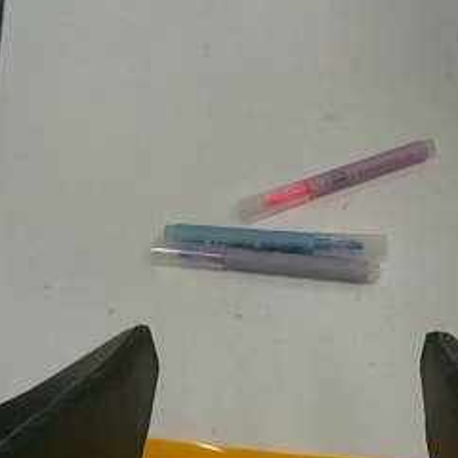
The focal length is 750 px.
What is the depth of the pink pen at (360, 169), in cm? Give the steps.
True size ≈ 12.2 cm
Endpoints: (238, 213), (434, 144)
Size in the image = √((434 − 238)² + (213 − 144)²) = 208 px
Distance from the camera = focal length × true size ÷ size in the image = 750 × 12.2 ÷ 208 = 44.0 cm
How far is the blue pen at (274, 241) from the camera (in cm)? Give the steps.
True size ≈ 11.9 cm
Endpoints: (164, 235), (385, 248)
Size in the image = √((385 − 164)² + (248 − 235)²) = 221 px
Distance from the camera = focal length × true size ÷ size in the image = 750 × 11.9 ÷ 221 = 40.4 cm
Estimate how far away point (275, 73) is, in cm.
47.5
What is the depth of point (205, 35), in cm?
49.3
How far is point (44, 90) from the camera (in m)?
0.464
